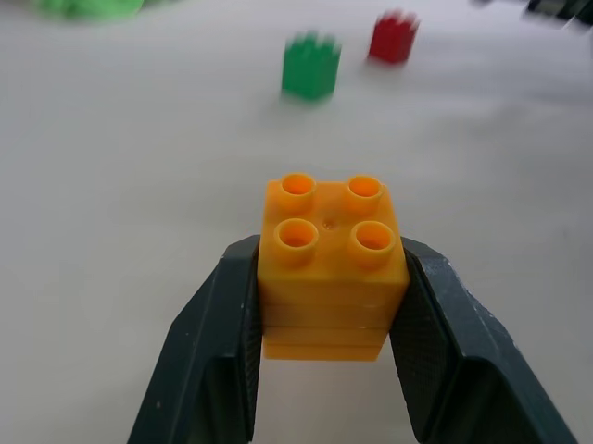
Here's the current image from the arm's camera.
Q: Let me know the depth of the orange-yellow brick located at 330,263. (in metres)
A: 0.077 m
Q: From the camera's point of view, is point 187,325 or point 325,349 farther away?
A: point 325,349
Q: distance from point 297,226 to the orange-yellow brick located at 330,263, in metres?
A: 0.011 m
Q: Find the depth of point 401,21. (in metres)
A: 0.332 m
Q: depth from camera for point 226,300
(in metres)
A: 0.067 m
